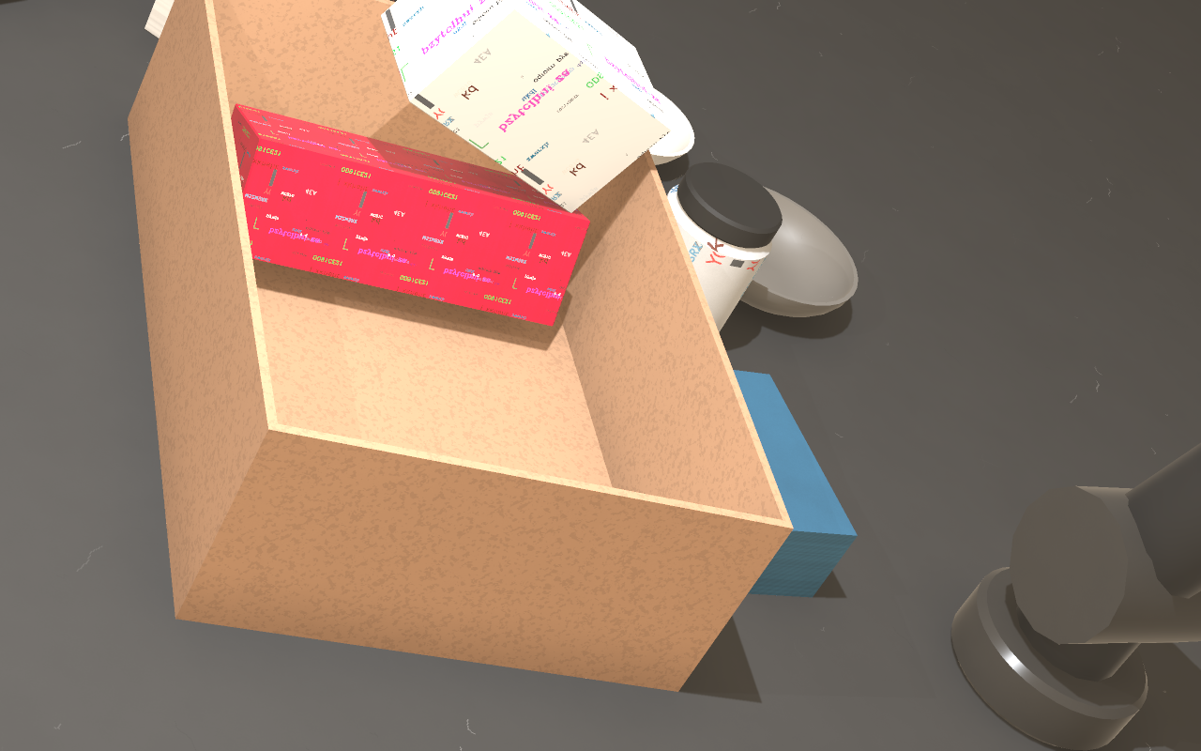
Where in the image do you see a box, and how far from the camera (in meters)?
(402,218), 1.163 meters

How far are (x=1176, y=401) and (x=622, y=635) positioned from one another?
2.175 feet

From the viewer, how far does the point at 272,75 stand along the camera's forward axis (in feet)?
4.028

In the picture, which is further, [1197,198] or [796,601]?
[1197,198]

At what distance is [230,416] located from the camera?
3.107 ft

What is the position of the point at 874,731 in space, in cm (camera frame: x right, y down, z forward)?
(14.3, 18.5, 112.2)

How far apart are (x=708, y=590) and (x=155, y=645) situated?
261 mm

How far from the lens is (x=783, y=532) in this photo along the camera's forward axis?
1.011 metres

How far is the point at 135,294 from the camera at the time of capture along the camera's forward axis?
3.668ft

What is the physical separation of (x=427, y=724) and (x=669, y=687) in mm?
144

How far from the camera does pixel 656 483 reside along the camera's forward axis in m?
1.129

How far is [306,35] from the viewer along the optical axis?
3.984ft

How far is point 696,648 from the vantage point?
1056 millimetres

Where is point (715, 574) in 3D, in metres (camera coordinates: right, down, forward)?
(0.054, 0.094, 1.021)

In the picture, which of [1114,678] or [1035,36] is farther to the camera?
[1035,36]

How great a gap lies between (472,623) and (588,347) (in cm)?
26.5

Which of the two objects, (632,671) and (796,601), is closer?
(632,671)

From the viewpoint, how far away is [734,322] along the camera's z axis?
4.468 feet
